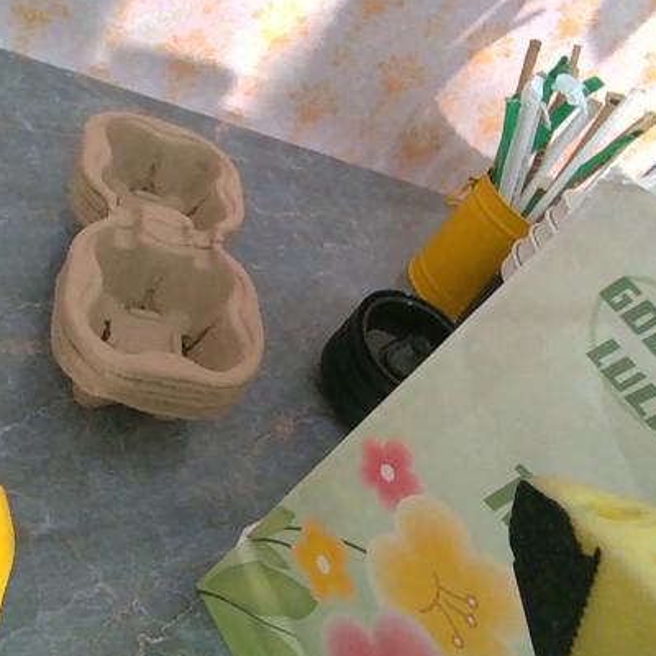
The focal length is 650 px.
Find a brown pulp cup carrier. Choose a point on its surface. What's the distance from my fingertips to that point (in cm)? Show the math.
Where the fingertips would meet: pixel (257, 514), depth ~ 9.4 cm
Brown pulp cup carrier: pixel (156, 332), depth ~ 36.4 cm
Forward = object depth - fingertip depth = 36.4 - 9.4 = 27.0 cm
Right of the fingertips ~ -5.4 cm
Down from the fingertips ~ -0.3 cm
Straight-line distance = sqrt(forward**2 + right**2 + down**2) = sqrt(27.0**2 + (-5.4)**2 + (-0.3)**2) = 27.5 cm
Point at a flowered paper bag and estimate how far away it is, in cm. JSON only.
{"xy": [620, 371], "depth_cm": 14.8}
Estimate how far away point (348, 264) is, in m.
0.560
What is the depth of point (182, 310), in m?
0.378
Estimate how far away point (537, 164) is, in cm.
51.1
